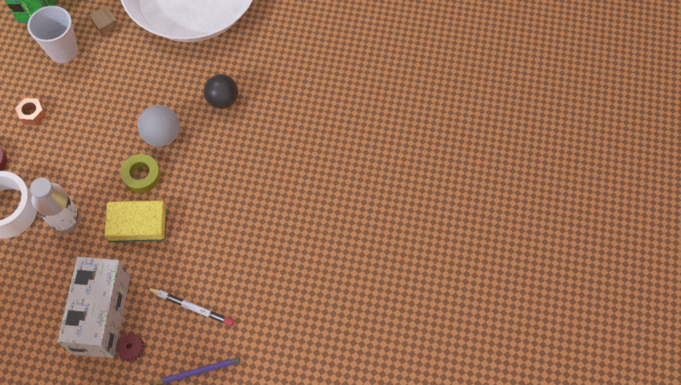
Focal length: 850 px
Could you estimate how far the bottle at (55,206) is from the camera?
4.1 feet
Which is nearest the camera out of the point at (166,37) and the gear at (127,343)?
The gear at (127,343)
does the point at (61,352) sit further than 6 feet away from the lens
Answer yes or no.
No
